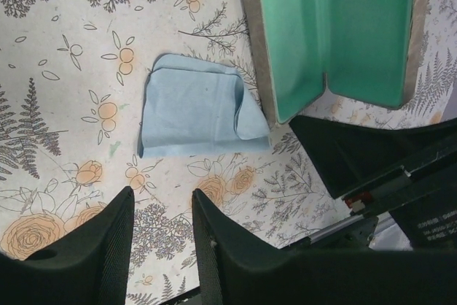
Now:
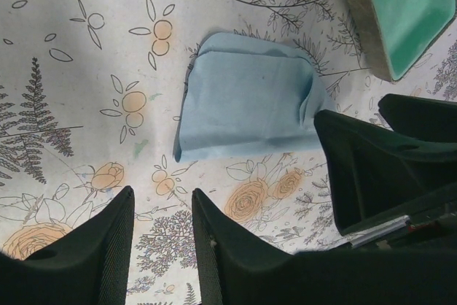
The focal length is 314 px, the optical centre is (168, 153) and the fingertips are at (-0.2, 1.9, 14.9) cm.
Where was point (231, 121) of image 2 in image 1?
[184, 125]
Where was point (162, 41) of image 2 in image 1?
[126, 63]
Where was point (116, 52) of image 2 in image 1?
[92, 73]
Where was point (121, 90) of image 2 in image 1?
[97, 101]
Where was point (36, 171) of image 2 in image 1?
[32, 168]
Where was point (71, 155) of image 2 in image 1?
[59, 154]
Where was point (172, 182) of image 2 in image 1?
[142, 177]
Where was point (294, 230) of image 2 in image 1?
[254, 223]
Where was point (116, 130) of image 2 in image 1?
[94, 134]
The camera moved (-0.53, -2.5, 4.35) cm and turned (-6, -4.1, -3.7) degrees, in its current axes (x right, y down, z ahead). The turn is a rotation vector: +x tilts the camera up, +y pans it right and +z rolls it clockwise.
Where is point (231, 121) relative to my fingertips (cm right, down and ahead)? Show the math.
Match in image 1: (184, 125)
Lens distortion: small
With the camera's turn undone = (184, 125) rotated by (6, 4.1, 3.7) degrees = (210, 93)
Parallax in y = 93 - 121 = -28 px
Pixels from centre = 93 - 153 = -60 px
Depth = (focal length * move down - pixels from centre * move ahead) / parallax = (314 * (-2.5) - (-60) * 4.35) / (-28) = (-785 - (-261)) / (-28) = -524 / (-28) = 18.7 cm
Right of the camera = (x - centre x) * depth / focal length = (231 - 168) * 18.7 / 314 = 3.8 cm
Down from the camera = (y - centre y) * depth / focal length = (121 - 153) * 18.7 / 314 = -1.9 cm
Offset = (right, down, depth) - fingertips = (3.8, -1.9, 18.7) - (-0.2, 1.9, 14.9) = (4.0, -3.8, 3.8) cm
Between the fingers? no
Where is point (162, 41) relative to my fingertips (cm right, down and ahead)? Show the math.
Match in image 1: (126, 63)
Lens distortion: small
With the camera's turn undone = (126, 63) rotated by (6, 4.1, 3.7) degrees = (155, 25)
Parallax in y = 25 - 41 = -16 px
Pixels from centre = 25 - 153 = -128 px
Depth = (focal length * move down - pixels from centre * move ahead) / parallax = (314 * (-2.5) - (-128) * 4.35) / (-16) = (-785 - (-556.8)) / (-16) = -228.2 / (-16) = 14.3 cm
Right of the camera = (x - centre x) * depth / focal length = (162 - 168) * 14.3 / 314 = -0.3 cm
Down from the camera = (y - centre y) * depth / focal length = (41 - 153) * 14.3 / 314 = -5.1 cm
Offset = (right, down, depth) - fingertips = (-0.3, -5.1, 14.3) - (-0.2, 1.9, 14.9) = (-0.1, -7.0, -0.6) cm
Between the fingers? no
